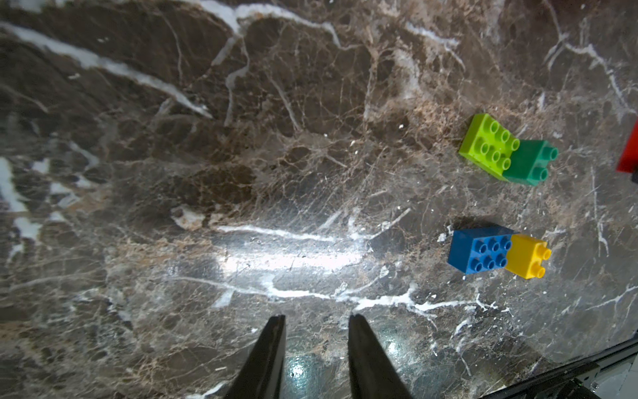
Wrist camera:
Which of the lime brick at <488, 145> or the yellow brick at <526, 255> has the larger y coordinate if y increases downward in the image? the yellow brick
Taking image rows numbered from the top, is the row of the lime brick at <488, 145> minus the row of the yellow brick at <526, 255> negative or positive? negative
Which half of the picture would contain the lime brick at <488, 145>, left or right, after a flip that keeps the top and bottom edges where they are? left
